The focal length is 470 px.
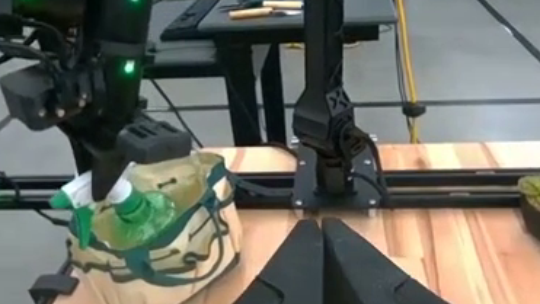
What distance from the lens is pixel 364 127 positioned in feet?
8.906

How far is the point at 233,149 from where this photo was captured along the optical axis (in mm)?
879

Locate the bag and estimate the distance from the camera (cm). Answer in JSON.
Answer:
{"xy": [155, 243], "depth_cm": 48.1}

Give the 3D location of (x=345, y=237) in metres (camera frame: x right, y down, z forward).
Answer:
(0.015, 0.017, 0.093)

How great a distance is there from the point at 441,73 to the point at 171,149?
318.1 cm

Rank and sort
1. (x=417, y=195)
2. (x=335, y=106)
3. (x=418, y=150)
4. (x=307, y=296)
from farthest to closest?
(x=418, y=150), (x=417, y=195), (x=335, y=106), (x=307, y=296)

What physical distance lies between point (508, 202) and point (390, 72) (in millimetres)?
2805

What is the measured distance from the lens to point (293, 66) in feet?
10.992

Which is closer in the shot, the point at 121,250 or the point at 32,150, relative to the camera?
the point at 121,250

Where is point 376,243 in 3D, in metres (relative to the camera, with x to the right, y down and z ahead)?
(0.146, 0.126, 0.646)

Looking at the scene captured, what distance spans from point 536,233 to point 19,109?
0.614 m

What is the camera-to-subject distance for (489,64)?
10.777ft

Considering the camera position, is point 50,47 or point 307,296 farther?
point 50,47

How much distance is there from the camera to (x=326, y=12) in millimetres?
580

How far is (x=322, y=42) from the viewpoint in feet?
1.967

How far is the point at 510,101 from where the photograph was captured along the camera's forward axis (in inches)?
111.13

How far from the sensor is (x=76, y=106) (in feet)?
1.222

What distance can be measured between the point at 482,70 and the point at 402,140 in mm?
1118
